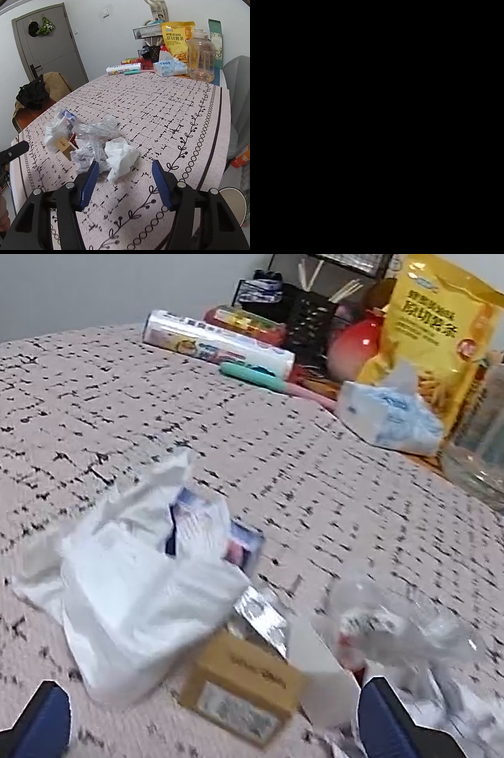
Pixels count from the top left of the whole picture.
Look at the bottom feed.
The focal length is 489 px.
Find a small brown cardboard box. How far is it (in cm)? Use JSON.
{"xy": [242, 688], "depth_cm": 19.3}
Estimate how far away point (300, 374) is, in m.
0.674
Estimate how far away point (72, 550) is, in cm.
20.2
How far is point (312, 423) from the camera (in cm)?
55.4
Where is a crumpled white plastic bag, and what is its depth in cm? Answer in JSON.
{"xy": [133, 601], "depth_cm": 18.7}
